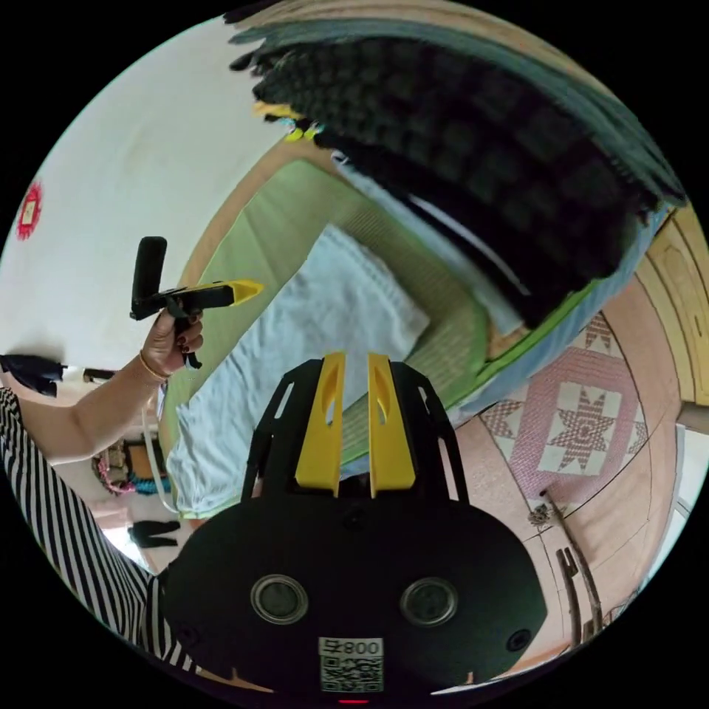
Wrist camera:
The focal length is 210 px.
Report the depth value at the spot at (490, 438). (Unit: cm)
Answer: 66.6 centimetres
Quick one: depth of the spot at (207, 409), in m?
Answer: 0.427 metres
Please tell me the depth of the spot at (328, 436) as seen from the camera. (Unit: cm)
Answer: 7.3 centimetres
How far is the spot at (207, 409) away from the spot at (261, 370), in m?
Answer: 0.248 metres
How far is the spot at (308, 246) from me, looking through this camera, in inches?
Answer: 12.9 inches
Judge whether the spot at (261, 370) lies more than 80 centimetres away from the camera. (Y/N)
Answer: N
